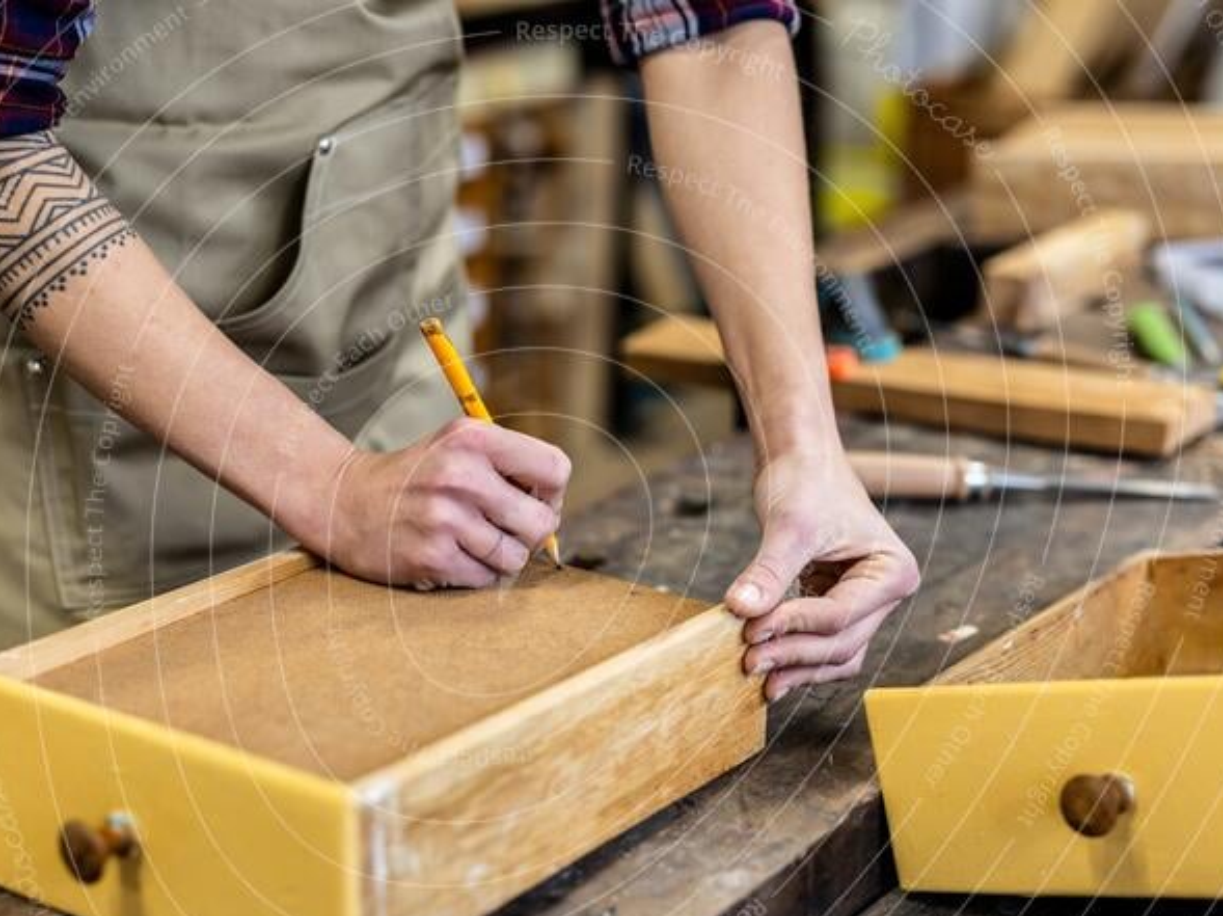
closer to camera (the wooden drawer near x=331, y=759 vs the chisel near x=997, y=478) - The wooden drawer
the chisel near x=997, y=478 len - 0.23 m
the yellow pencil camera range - 1.48 m
